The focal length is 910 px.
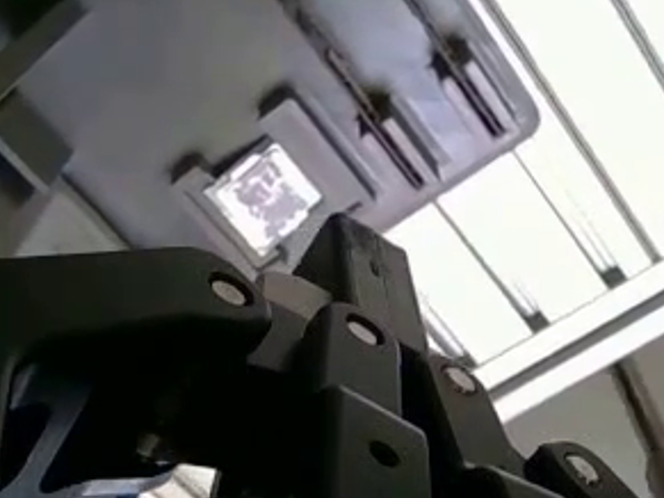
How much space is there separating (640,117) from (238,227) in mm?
169

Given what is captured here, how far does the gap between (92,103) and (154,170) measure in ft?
0.12

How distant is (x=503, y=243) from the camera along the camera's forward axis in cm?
39.7

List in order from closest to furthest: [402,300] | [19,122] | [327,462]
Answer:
[327,462], [402,300], [19,122]

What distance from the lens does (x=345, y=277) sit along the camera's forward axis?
0.14 metres

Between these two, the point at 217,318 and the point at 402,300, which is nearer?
the point at 217,318

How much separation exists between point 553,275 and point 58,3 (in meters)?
0.23

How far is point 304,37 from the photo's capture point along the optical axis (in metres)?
0.35

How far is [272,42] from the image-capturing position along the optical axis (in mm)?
347

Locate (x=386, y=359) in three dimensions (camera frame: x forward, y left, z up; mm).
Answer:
(114, -7, -14)

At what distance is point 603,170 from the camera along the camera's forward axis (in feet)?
1.25

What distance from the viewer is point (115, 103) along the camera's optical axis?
0.36 meters

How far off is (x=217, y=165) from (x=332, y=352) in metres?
0.27

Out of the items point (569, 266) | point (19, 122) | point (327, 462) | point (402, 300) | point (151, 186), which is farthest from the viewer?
point (569, 266)

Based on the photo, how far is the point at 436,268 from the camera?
403 mm

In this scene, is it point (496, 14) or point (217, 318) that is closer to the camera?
point (217, 318)

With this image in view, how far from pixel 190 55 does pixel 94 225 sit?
0.08m

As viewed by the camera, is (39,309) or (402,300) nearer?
(39,309)

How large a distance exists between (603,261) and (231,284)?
12.43 inches

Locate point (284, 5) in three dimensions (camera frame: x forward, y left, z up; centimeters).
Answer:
(34.0, 1.8, 9.0)

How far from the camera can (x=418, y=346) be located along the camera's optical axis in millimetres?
126

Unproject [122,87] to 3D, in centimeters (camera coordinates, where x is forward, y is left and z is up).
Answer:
(35.6, 8.2, 6.3)

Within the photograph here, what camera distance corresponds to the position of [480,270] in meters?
0.40
